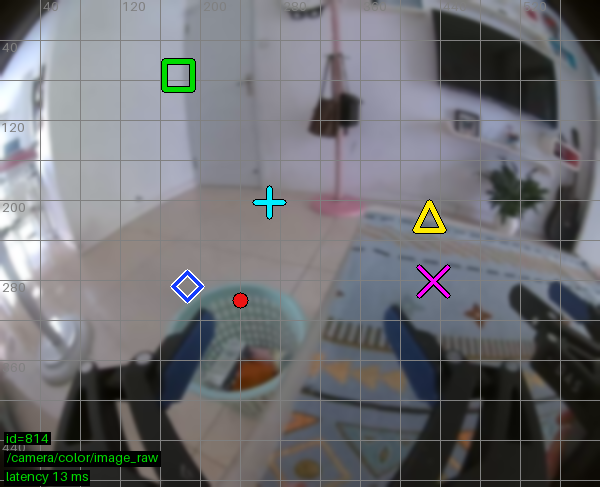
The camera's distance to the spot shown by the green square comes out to 60.0 inches.
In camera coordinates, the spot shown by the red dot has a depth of 19.8 inches.
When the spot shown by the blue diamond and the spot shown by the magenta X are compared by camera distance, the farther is the spot shown by the blue diamond.
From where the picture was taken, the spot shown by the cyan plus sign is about 64.5 inches away.
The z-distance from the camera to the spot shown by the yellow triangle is 17.8 inches.
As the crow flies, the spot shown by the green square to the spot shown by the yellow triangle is 94.6 inches.
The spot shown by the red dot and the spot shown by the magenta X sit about 15.6 inches from each other.
